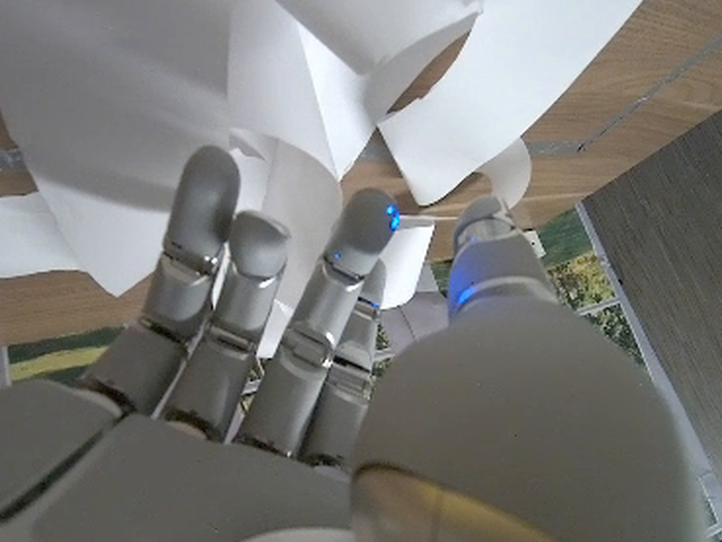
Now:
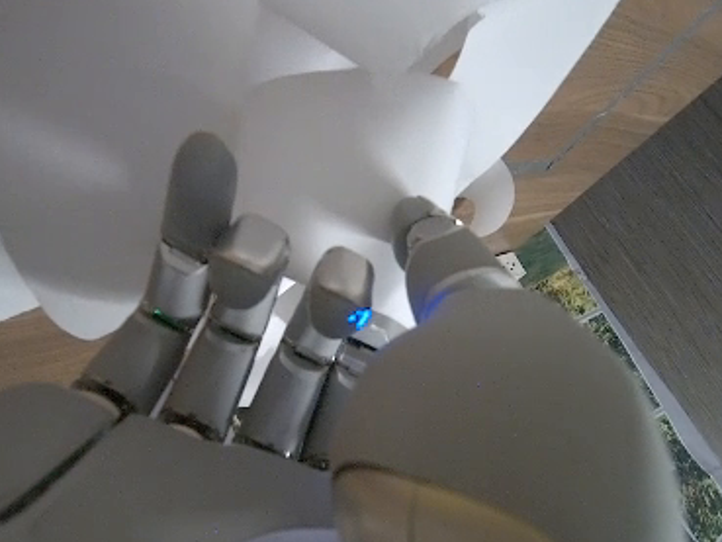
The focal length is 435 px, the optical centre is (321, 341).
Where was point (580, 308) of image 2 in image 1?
[597, 296]
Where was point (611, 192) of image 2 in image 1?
[658, 174]
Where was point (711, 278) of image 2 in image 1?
out of view
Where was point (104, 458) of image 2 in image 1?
on the gripper
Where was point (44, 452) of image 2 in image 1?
on the gripper
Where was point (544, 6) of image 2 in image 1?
out of view
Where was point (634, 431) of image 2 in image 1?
on the gripper
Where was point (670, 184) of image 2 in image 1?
out of view
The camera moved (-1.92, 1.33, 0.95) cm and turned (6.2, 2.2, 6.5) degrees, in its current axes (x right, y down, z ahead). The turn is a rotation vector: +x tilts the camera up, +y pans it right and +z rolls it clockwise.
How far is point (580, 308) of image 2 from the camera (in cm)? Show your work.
In image 1: (597, 296)
Lens distortion: small
Corrected for the turn = (597, 296) rotated by (-6.2, -2.2, -6.5) degrees = (568, 315)
Disparity in x = 568 - 580 = -12 px
Pixels from centre = 568 - 321 = 247 px
Depth = (focal length * move right - pixels from centre * move ahead) / disparity = (435 * (-1.92) - 247 * 0.95) / (-12) = (-835.2 - 234.65) / (-12) = -1069.85 / (-12) = 89.2 cm
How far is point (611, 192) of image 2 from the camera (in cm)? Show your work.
In image 1: (658, 174)
Lens distortion: small, but non-square pixels can throw off triangulation
Estimated depth ≈ 185.3 cm
